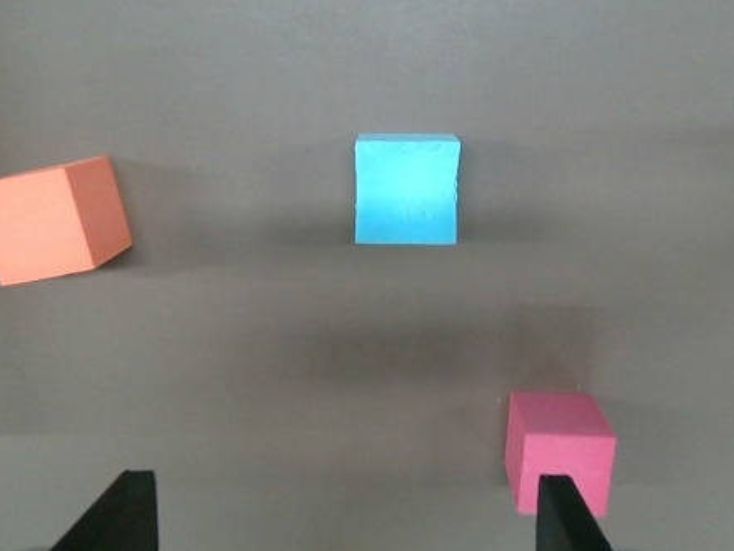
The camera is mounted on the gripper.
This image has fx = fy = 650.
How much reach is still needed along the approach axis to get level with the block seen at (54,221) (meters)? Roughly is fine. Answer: roughly 0.21 meters
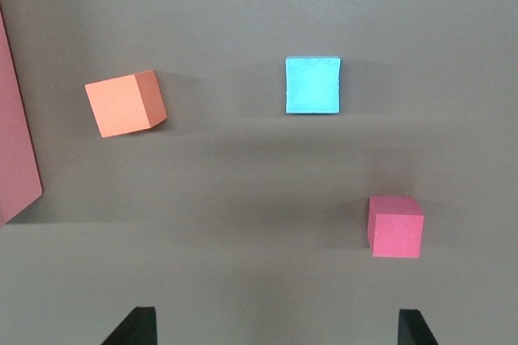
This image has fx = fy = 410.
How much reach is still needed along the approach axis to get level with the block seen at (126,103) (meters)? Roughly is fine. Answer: roughly 0.30 meters
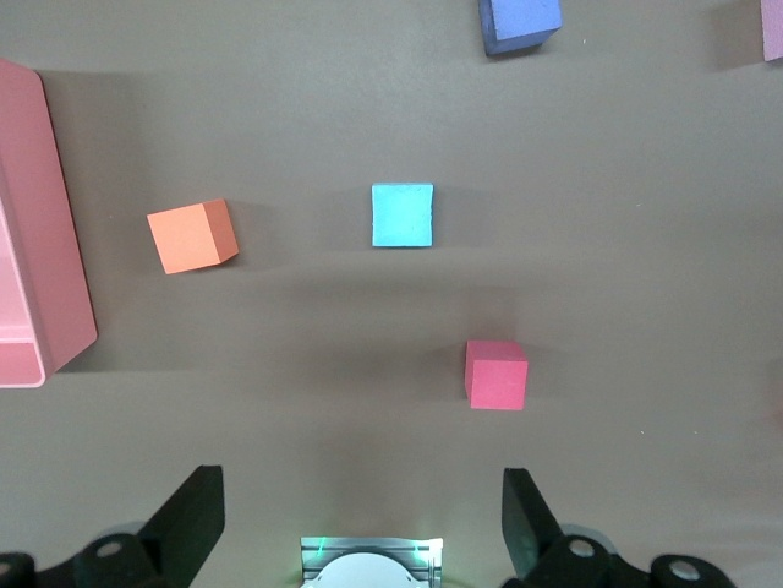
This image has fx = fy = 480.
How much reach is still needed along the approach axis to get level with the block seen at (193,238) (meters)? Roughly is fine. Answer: roughly 0.32 meters
